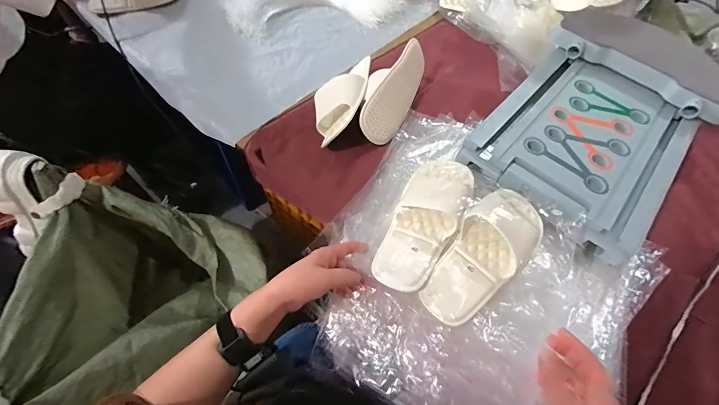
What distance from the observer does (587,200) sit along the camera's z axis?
558 millimetres

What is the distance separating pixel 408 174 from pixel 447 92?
11.56 inches

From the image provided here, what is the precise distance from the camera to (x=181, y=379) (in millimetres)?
404

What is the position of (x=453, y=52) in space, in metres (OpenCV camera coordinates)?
(0.229, -0.368, 0.875)

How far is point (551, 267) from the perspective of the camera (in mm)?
520

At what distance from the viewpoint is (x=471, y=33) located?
915 millimetres

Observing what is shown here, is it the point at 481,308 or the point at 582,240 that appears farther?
the point at 582,240

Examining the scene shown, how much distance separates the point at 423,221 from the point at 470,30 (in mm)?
614

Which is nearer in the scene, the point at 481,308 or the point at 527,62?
the point at 481,308

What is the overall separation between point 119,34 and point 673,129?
122.2 cm

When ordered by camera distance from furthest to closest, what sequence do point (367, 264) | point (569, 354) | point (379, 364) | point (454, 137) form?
point (454, 137) > point (367, 264) > point (379, 364) > point (569, 354)

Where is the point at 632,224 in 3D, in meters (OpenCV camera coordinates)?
(0.410, 0.034, 0.537)

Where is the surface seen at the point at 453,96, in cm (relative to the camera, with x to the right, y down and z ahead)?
(20.6, -23.3, 78.4)

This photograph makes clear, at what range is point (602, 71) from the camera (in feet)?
2.429

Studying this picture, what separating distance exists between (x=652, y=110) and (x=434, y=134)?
428 millimetres

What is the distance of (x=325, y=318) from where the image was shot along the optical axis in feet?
1.691

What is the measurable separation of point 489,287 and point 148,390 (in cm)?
43.6

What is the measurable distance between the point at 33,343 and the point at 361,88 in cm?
67.6

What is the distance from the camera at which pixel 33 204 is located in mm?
625

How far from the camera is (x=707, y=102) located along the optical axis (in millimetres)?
640

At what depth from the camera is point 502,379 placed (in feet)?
1.442

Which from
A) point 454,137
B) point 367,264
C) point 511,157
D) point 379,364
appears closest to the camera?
point 379,364

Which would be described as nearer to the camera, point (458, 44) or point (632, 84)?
point (632, 84)
